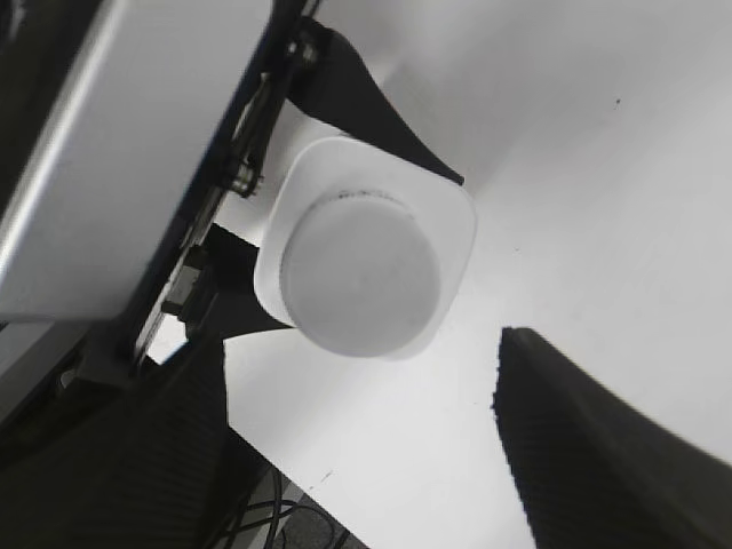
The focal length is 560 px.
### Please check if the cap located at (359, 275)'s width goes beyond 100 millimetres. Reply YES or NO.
NO

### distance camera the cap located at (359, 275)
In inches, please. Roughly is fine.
roughly 6 inches

